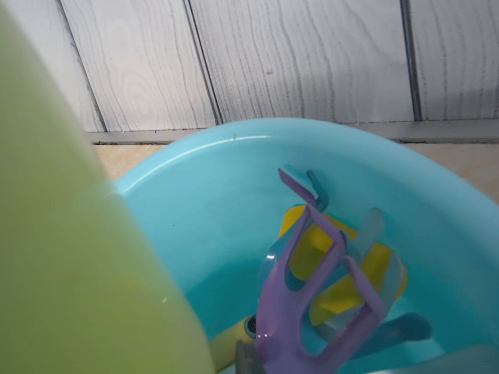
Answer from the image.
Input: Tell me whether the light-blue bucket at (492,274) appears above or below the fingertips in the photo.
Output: above
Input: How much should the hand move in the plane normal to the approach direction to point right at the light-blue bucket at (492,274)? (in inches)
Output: 3.6 in right / 1.1 in up
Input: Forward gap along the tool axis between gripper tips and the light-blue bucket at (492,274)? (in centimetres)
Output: around 0.6 cm
